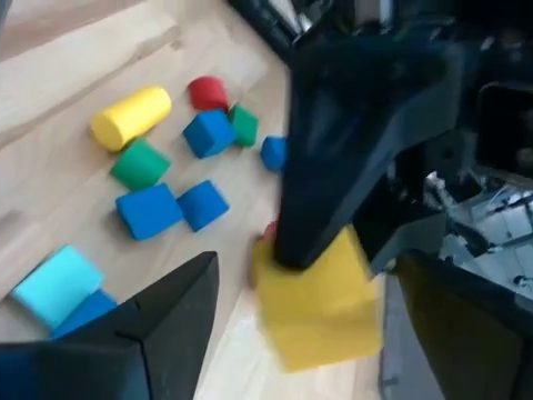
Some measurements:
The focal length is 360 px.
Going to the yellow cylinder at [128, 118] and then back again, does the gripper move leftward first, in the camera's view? yes
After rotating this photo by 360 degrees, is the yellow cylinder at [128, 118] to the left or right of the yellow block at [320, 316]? left
